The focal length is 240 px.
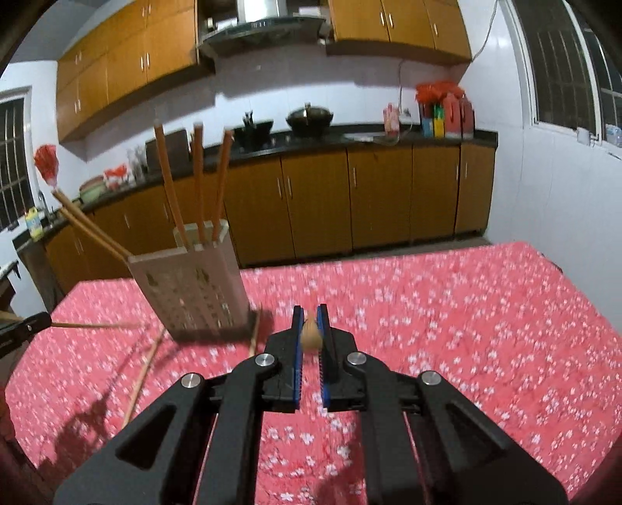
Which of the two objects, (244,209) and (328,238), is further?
(328,238)

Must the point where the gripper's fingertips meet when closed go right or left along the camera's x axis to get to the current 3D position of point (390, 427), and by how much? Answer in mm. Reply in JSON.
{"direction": "right", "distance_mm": 20}

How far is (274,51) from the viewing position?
1.353 metres

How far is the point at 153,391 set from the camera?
21.3 centimetres

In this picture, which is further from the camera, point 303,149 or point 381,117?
point 381,117

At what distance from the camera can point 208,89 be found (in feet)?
4.751

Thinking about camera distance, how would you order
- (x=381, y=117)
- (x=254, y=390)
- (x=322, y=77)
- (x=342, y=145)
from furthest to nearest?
(x=381, y=117), (x=322, y=77), (x=342, y=145), (x=254, y=390)

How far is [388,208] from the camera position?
4.747 ft

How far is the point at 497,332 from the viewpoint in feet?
0.776

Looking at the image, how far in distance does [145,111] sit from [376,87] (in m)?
1.951

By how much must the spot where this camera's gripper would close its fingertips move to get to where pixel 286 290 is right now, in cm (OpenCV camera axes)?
(-4.0, 2.4, 24.9)

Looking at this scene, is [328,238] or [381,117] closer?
[328,238]

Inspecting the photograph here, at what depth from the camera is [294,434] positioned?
0.178 m

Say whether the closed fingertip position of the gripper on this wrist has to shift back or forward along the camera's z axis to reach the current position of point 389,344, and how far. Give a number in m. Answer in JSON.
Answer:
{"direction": "forward", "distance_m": 0.133}

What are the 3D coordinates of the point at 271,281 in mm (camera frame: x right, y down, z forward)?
(-66, 49, 403)

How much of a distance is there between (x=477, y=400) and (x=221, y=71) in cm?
217.4

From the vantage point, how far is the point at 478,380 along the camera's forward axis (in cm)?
18.7

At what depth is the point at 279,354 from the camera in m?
0.084

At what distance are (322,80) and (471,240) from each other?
1703 mm

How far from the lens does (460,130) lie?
53.69 inches

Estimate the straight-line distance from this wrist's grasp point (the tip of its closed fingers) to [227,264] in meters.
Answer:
0.150

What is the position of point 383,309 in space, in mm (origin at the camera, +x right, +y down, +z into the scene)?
(101, 79, 318)

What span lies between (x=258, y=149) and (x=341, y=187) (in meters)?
0.549

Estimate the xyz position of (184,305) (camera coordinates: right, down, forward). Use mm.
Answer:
(-155, 65, 260)

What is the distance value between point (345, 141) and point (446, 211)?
86.3cm

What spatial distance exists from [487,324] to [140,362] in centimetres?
48.8

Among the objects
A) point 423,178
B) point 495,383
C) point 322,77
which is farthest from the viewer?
point 322,77
